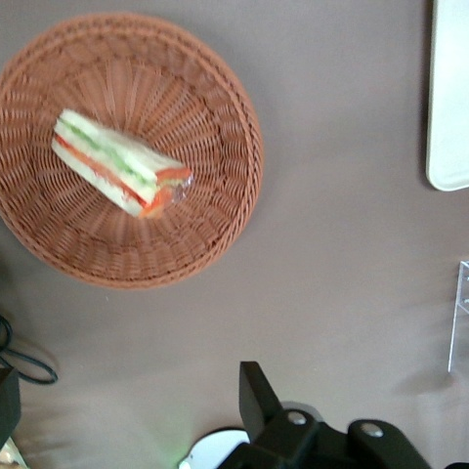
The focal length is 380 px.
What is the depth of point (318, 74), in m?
0.413
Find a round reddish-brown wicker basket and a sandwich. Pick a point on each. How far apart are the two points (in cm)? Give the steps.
Round reddish-brown wicker basket: at (63, 245), depth ≈ 45.2 cm
Sandwich: at (121, 163), depth ≈ 38.3 cm
Gap across the image ≈ 11.7 cm
Depth gap = 45.2 − 38.3 = 6.9 cm
Straight-line distance = √(gap across the image² + depth gap²) = √(11.7² + 6.9²) = 13.6 cm
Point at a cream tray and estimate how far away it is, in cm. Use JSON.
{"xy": [460, 99], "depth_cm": 42.7}
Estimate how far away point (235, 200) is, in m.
0.431
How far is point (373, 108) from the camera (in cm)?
43.0
